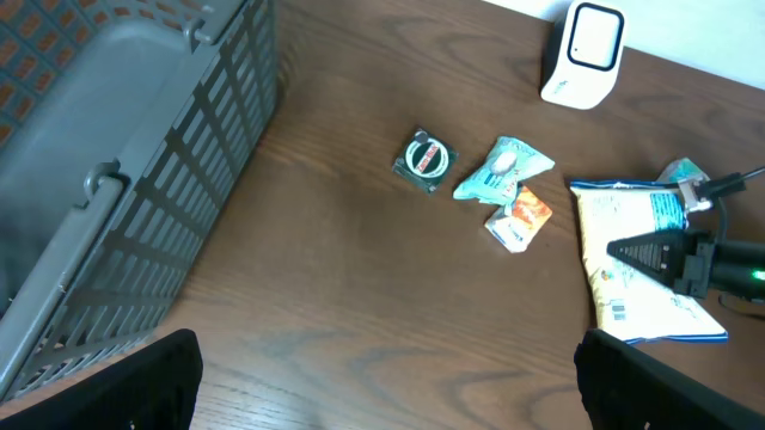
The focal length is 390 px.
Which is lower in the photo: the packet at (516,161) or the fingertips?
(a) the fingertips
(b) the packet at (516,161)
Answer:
a
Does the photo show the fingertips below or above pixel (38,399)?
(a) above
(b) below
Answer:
a
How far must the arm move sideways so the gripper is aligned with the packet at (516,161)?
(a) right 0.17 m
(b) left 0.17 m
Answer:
a
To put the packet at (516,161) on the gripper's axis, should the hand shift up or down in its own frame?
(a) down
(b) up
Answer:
a
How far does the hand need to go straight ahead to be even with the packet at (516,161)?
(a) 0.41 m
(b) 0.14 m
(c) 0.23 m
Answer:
a
